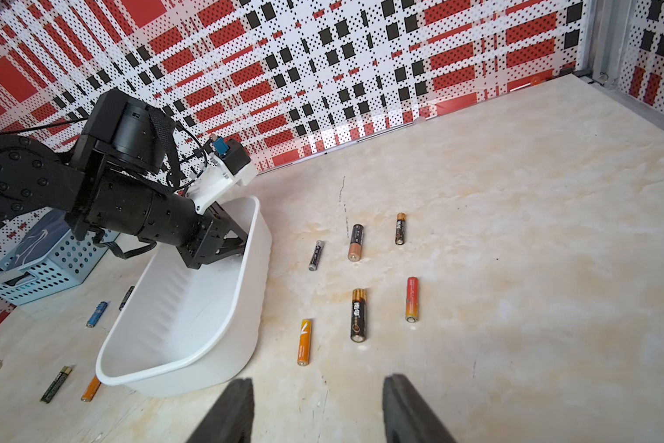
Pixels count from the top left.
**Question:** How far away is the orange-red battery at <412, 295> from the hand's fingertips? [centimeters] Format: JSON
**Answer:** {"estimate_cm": 20.5}

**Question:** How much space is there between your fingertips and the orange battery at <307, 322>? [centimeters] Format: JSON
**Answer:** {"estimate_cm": 21.0}

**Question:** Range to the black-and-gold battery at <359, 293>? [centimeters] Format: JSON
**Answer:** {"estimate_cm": 30.0}

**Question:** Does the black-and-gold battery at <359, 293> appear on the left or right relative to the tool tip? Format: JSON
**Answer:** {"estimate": "right"}

